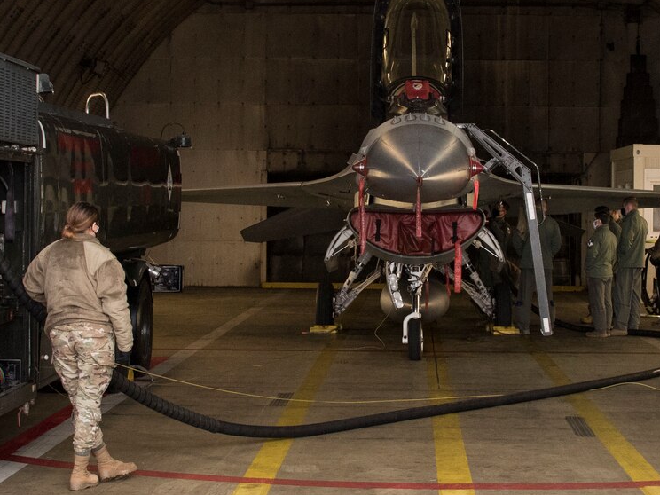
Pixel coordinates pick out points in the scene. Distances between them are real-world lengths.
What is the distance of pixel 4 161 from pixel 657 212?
49.1ft

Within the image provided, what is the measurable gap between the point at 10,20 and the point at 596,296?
939 centimetres

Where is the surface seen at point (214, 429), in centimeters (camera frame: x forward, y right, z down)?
(799, -75, 121)

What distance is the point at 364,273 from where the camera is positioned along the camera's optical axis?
16531 millimetres

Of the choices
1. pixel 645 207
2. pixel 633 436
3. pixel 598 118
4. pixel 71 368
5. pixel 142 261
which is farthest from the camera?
pixel 598 118

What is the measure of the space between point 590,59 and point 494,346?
11063mm

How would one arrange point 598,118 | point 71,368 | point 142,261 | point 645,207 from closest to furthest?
point 71,368
point 142,261
point 645,207
point 598,118

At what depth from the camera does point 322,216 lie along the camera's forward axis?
16219 millimetres

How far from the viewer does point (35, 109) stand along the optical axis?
7930mm

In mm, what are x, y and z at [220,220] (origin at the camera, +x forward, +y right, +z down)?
(24926, -2272, -595)

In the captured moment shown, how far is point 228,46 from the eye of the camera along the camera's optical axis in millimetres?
24758

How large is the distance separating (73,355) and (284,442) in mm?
2201

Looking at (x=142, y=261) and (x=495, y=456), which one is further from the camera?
(x=142, y=261)

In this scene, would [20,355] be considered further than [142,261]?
No

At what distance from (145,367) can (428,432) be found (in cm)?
399

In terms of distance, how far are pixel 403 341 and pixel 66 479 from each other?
7239 mm

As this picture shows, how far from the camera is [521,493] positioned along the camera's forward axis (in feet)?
23.1

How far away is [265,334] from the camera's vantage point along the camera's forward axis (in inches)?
644

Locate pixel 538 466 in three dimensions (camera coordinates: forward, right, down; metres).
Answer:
(7.81, 1.41, 1.48)

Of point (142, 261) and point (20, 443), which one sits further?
point (142, 261)

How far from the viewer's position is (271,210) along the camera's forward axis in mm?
26048

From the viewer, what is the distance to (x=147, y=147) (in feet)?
39.2

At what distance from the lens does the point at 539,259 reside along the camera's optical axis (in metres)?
11.5
